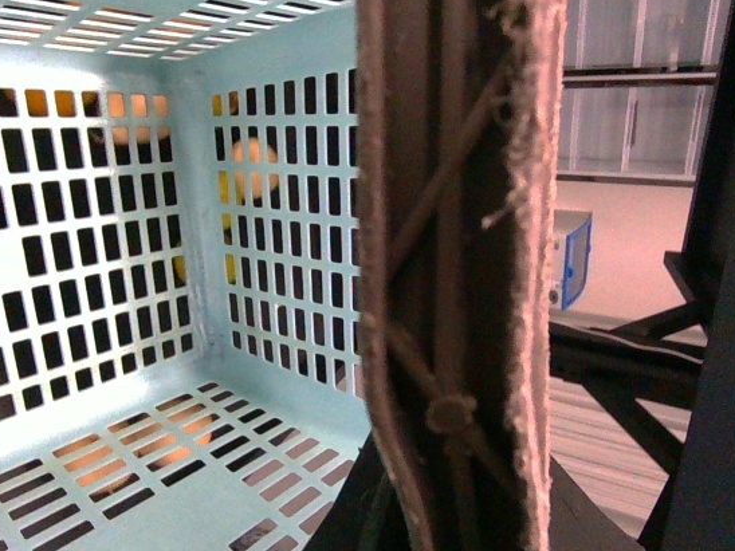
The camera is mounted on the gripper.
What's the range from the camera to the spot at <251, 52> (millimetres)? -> 301 mm
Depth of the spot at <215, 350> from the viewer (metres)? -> 0.382 m
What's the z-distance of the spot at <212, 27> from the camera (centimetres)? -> 26.7 cm
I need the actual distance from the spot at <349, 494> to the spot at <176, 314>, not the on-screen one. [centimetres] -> 29.2 cm
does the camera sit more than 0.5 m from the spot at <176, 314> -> no
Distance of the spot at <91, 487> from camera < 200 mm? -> no
